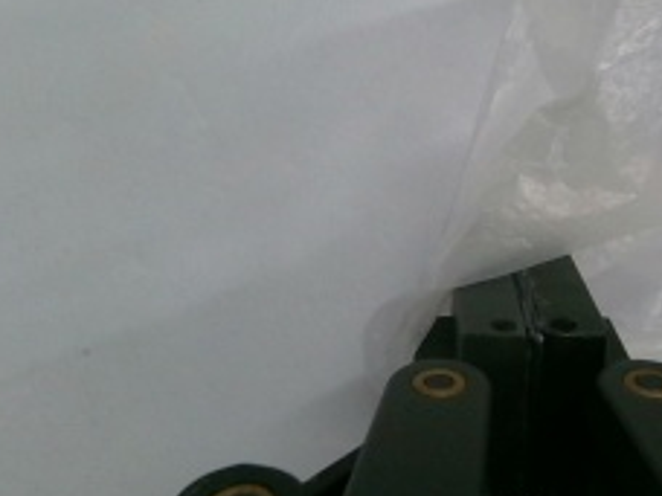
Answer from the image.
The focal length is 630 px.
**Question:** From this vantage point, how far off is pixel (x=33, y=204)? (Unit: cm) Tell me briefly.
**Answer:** About 11.6 centimetres.

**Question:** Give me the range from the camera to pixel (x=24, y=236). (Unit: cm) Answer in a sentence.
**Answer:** I'd say 11.6 centimetres.

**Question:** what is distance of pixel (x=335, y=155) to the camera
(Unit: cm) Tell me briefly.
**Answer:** 12.1 centimetres.

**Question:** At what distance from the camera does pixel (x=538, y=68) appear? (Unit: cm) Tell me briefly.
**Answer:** Around 11.4 centimetres.

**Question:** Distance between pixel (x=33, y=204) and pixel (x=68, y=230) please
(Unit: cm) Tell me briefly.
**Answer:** Approximately 0.7 centimetres.

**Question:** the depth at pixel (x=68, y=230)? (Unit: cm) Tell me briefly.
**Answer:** Maybe 11.5 centimetres.

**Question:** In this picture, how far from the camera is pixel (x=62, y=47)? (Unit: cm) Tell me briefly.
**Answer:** Roughly 12.5 centimetres from the viewpoint.

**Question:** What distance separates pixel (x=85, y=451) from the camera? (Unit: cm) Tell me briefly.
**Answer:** 11.6 centimetres or so.

